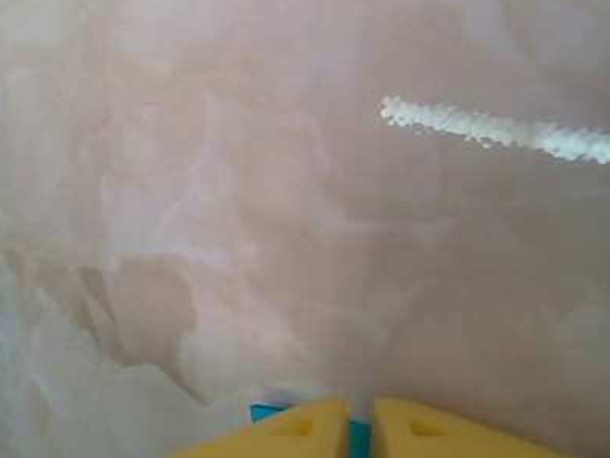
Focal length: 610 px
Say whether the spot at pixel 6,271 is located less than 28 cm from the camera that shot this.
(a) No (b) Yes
b
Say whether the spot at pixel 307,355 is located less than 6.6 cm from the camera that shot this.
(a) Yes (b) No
b
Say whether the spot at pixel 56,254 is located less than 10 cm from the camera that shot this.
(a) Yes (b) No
b
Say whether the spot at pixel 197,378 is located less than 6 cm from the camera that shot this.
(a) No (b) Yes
a
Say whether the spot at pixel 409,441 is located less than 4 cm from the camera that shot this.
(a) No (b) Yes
a
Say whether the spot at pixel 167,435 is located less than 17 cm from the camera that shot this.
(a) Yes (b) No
a
